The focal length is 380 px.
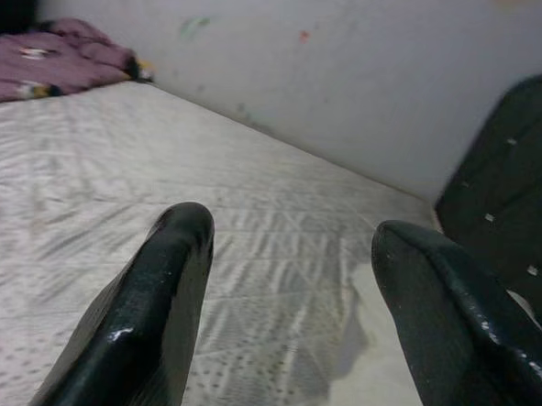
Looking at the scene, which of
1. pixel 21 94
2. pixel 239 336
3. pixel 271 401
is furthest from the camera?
pixel 21 94

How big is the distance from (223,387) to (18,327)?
27.4cm

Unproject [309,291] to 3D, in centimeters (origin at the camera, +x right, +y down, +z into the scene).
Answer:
(7.4, 17.4, 73.0)

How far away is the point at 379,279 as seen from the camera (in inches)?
4.00

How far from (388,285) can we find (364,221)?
3.336 feet

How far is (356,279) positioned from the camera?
26.70 inches

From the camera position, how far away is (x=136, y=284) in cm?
6.3

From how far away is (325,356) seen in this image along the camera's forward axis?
603 millimetres

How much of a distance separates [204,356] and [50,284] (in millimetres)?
249

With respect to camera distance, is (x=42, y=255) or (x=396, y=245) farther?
(x=42, y=255)

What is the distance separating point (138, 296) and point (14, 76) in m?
1.308

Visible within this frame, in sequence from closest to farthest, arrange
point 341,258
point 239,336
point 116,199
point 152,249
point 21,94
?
point 152,249 → point 239,336 → point 116,199 → point 341,258 → point 21,94

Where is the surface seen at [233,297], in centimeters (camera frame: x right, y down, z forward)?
(-6.6, 16.4, 64.5)

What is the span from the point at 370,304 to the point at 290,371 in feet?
0.527

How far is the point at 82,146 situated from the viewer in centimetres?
92.1

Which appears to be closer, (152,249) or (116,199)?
(152,249)

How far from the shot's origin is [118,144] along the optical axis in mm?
994

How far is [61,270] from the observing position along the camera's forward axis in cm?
57.2

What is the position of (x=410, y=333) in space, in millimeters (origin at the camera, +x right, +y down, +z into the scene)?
(31, 29, 82)

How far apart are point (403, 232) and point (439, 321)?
2.6cm

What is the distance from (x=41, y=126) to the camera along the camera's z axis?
943 millimetres

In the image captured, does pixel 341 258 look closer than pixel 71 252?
No

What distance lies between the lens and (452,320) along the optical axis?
0.211ft
